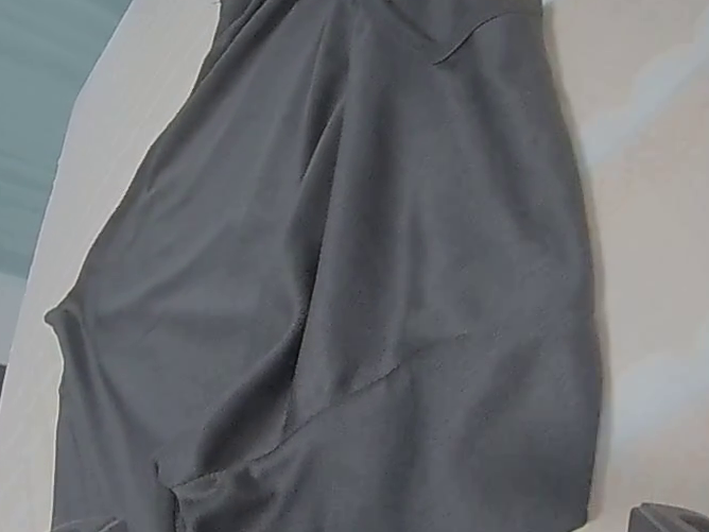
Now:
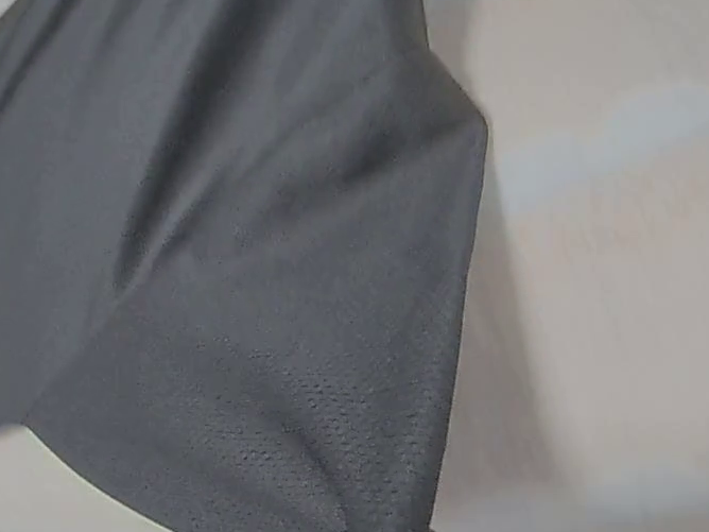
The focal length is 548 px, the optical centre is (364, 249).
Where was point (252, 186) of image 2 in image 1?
[461, 401]
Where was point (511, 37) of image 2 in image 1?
[671, 199]
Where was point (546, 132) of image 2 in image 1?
out of view
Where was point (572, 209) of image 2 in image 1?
out of view
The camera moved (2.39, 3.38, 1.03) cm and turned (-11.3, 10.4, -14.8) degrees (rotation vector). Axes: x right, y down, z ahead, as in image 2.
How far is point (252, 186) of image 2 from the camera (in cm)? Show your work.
Same point in image 1: (461, 401)
Lens distortion: small
With the camera's turn undone = (461, 401) rotated by (11.3, -10.4, 14.8) degrees = (333, 295)
Parallax in y = 295 − 186 = 109 px
Pixels from centre = 295 − 249 = 46 px
Depth = (focal length × move down − pixels from centre × move ahead) / parallax = (548 × 3.38 − 46 × 1.03) / 109 = (1852.24 − 47.38) / 109 = 1804.86 / 109 = 16.6 cm
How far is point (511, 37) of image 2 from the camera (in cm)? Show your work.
Same point in image 1: (671, 199)
Lens distortion: too large to triangulate
Estimated depth ≈ 14.0 cm
